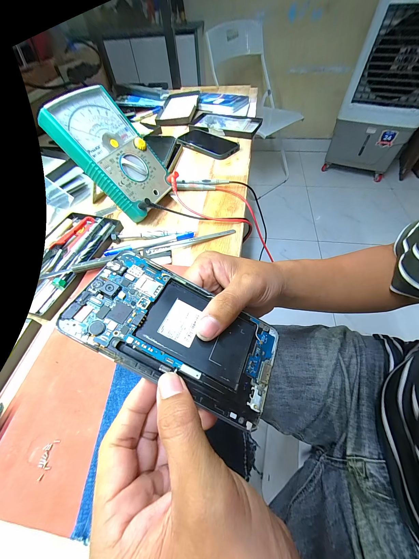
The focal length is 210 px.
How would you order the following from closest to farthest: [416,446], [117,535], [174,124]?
[117,535]
[416,446]
[174,124]

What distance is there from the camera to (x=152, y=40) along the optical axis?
123.1 centimetres

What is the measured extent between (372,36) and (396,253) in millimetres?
1622

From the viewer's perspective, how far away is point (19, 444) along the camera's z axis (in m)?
0.179

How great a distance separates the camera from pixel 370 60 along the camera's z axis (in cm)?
119.1

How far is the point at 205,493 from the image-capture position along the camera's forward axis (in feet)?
0.274

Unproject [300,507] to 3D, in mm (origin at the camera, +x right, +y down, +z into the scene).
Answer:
(130, 328, 302)

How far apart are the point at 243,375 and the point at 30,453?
0.621ft

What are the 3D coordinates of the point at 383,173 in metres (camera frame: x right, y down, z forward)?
(1.349, -0.825, 1.626)

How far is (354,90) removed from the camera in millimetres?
1284

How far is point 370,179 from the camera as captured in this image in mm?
1680

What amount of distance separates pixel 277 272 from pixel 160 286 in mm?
115

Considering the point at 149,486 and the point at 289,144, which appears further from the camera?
the point at 289,144

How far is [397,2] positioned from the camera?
103.6cm

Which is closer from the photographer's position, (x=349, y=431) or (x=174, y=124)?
(x=349, y=431)

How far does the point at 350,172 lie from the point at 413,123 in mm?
403

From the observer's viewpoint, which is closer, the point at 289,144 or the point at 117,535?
the point at 117,535

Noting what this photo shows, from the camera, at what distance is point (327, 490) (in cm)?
29.6

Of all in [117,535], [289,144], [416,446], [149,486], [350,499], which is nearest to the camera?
[117,535]

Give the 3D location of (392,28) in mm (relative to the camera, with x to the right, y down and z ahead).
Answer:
(974, -1333, 1113)

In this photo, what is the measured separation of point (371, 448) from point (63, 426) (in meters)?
0.348

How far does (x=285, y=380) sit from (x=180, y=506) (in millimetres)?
275

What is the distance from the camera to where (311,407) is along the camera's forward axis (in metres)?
0.318
